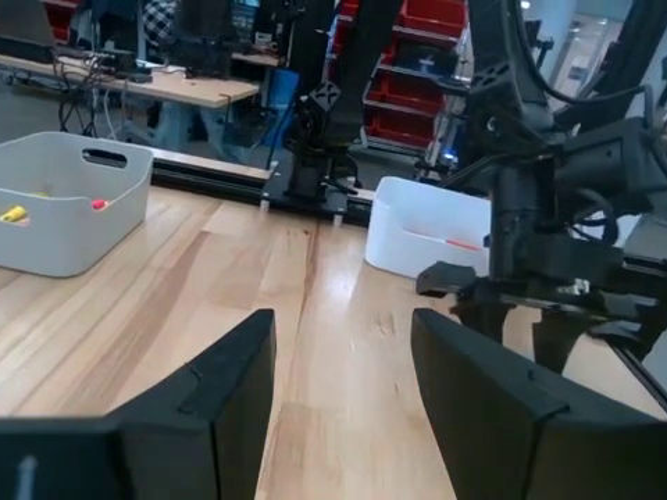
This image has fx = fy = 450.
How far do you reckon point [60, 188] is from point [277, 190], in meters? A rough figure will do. 0.28 m
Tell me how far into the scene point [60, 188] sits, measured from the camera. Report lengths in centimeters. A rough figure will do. 53 cm
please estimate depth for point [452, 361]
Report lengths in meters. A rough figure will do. 0.08 m
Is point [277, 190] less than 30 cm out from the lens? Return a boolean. false
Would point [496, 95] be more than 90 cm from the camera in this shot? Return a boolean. false
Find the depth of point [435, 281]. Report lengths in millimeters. 392 mm
